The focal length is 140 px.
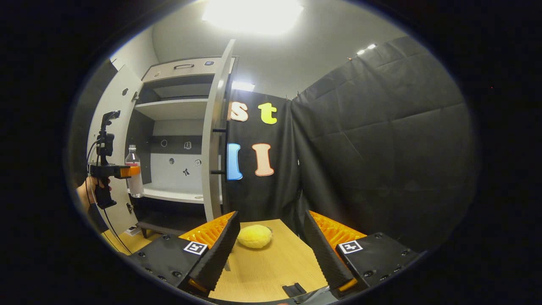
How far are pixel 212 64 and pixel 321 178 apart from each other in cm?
103.5

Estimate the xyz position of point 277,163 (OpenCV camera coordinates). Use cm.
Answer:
(5.7, 7.9, 111.9)

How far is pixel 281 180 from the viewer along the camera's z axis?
3.563 ft

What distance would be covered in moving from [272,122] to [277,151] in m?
0.315

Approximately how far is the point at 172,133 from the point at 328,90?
1150mm

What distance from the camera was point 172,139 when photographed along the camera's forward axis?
711 mm

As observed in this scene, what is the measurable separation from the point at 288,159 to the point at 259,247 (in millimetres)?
806

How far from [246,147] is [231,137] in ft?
0.480

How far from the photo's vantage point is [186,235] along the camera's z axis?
0.249ft

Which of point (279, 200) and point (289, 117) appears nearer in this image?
point (279, 200)

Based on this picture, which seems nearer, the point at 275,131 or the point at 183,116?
the point at 183,116

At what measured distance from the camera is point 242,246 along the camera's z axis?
567 millimetres

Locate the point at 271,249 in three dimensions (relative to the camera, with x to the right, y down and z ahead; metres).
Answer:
(0.003, 0.551, 0.530)

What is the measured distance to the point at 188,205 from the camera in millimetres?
671

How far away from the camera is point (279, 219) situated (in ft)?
3.288

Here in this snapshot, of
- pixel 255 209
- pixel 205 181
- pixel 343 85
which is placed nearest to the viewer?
pixel 205 181

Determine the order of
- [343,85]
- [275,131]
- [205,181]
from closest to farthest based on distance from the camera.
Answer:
[205,181]
[343,85]
[275,131]

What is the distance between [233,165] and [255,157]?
20.7 cm

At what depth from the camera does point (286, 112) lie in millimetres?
1280

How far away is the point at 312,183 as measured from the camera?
0.956 meters

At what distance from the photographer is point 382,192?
0.474 metres

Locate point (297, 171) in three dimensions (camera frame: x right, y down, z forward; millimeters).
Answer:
(223, 157, 1117)

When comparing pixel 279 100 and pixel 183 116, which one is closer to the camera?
pixel 183 116
